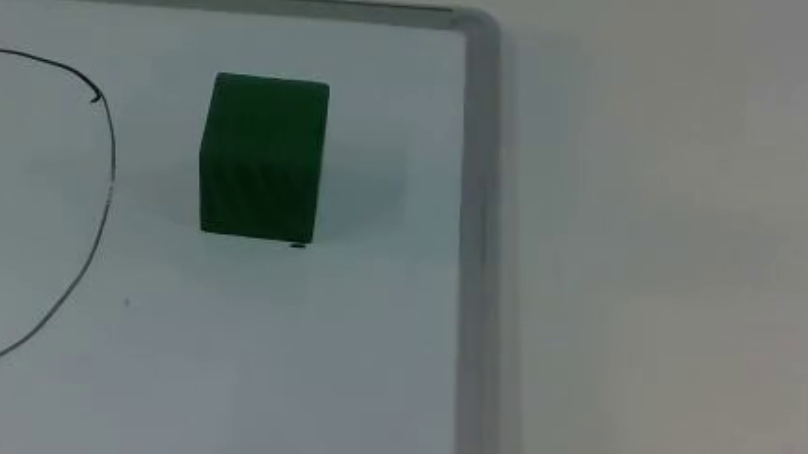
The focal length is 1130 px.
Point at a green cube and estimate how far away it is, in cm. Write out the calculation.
Pixel: (265, 155)
Edge pixels: (253, 236), (269, 77)
Size in the image = √((269 − 253)² + (236 − 77)²) = 160 px
Actual size ≈ 6.8 cm
Depth = focal length × actual size ÷ size in the image = 1130 × 6.8 ÷ 160 = 48.0 cm
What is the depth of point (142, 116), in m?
0.539
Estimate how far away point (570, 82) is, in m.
0.557
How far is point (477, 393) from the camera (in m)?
0.436
